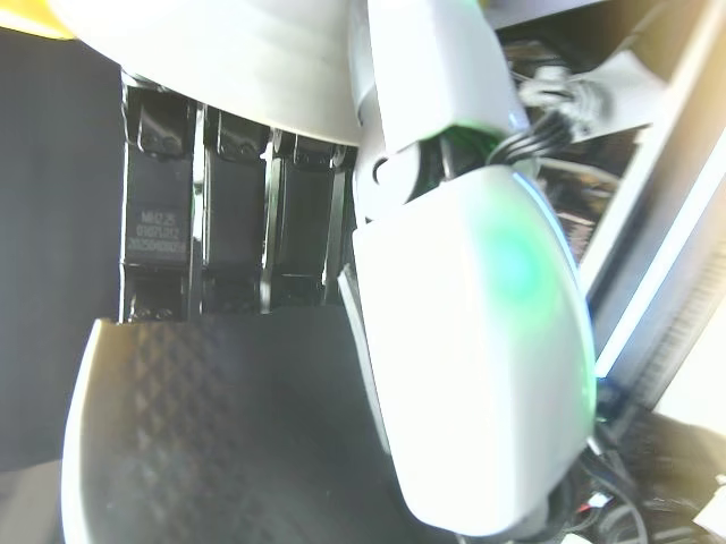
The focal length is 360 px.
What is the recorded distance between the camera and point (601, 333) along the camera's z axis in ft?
1.433
